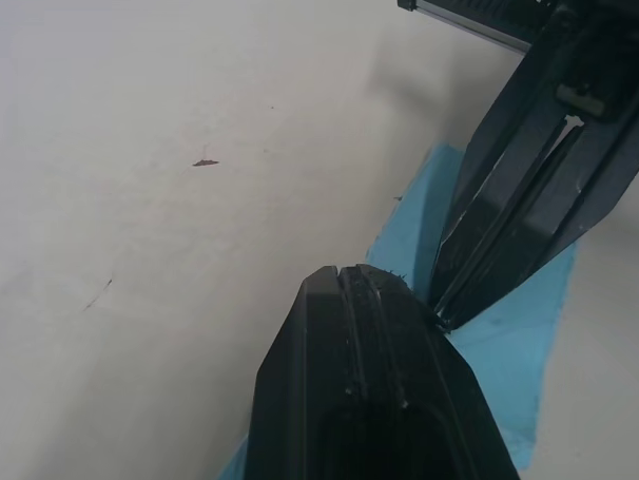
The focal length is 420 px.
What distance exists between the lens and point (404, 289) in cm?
7.4

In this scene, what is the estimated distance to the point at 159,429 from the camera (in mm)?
91

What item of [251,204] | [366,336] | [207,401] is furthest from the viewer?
[251,204]

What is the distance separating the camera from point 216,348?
0.102 m

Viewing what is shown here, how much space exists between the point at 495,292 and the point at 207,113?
0.119 m

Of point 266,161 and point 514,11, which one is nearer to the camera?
point 514,11

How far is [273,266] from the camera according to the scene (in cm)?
11.5

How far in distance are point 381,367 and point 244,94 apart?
0.131 meters

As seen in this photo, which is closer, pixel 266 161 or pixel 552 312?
pixel 552 312

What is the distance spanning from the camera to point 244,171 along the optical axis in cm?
13.8

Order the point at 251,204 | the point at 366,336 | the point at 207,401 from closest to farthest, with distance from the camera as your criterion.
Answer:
the point at 366,336, the point at 207,401, the point at 251,204

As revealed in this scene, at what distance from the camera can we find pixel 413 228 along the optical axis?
0.111 meters

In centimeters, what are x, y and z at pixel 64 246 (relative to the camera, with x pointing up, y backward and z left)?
(-0.2, -12.2, 7.6)

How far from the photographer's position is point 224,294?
0.363 feet

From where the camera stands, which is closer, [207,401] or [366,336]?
[366,336]

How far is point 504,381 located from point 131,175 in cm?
12.5

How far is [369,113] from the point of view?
152mm

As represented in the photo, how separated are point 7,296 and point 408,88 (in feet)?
0.488

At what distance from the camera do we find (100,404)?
0.095 m

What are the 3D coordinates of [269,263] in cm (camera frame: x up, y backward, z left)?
(-0.6, -11.6, 1.4)

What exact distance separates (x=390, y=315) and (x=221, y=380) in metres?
0.050

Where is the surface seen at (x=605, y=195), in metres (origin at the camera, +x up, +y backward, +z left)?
(0.009, -0.085, -0.059)
